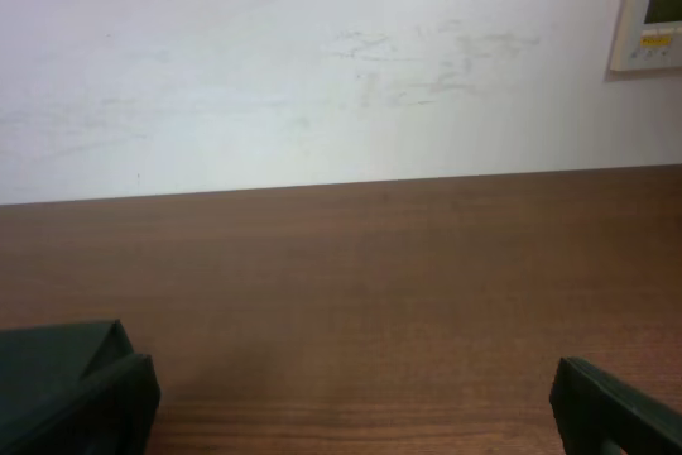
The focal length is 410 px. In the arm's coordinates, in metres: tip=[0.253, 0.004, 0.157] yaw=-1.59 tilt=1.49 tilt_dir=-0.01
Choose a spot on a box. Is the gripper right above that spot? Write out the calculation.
Box: at (23, 370)
Spot straight below the gripper: below the picture
Offset right in the picture ~ -0.192 m
Offset up in the picture ~ 0.090 m
Picture right, in the arm's axes = (cos(yaw), sin(yaw)) = (cos(-1.59), sin(-1.59)) = (-0.019, -1.000)
Picture up, in the arm's axes = (-sin(yaw), cos(yaw)) = (1.000, -0.019)
Move = offset right * picture right + offset up * picture up = -0.192 * (-0.019, -1.000) + 0.090 * (1.000, -0.019) = (0.094, 0.190) m
Target = tip + move = (0.253, 0.004) + (0.094, 0.190) = (0.347, 0.194) m
Distance to move = sqrt(0.094**2 + 0.190**2) = 0.212 m
Lined up (within 0.02 m)? 0.212 >= 0.02, so no
